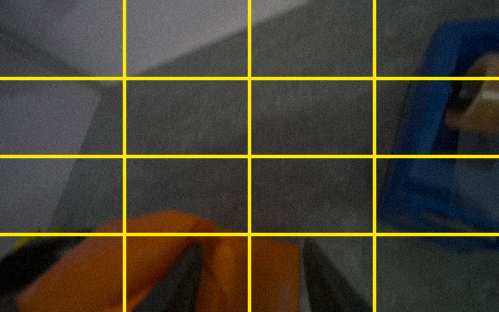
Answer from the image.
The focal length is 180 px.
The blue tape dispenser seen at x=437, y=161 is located 0.14 m from the end effector's fingertips.
